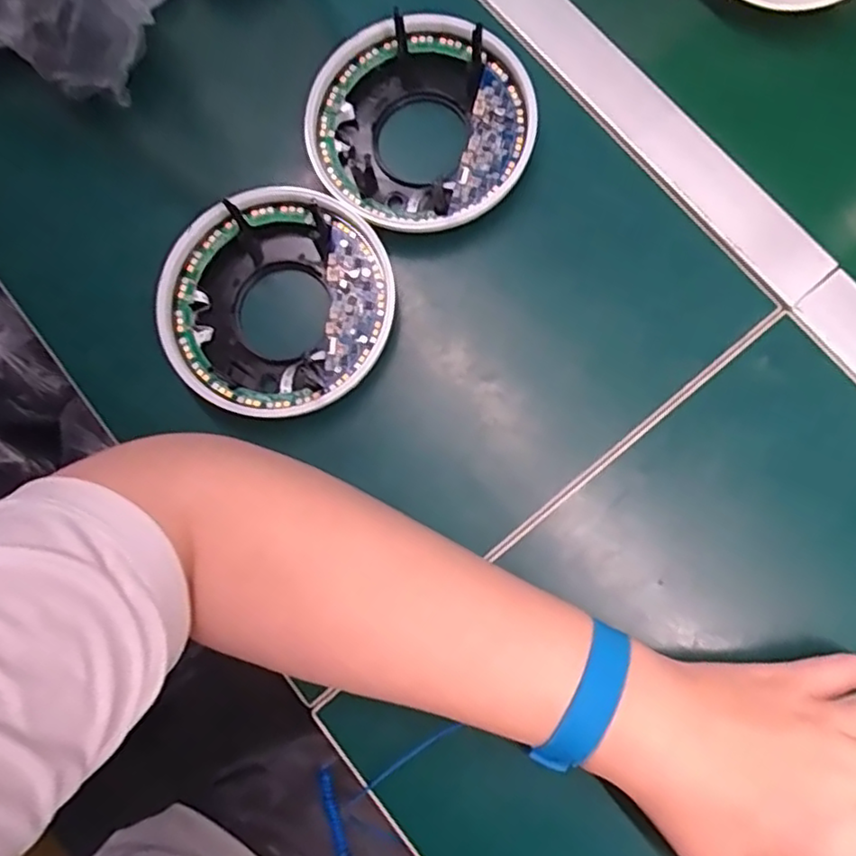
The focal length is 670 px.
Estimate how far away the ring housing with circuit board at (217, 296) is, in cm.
37.7
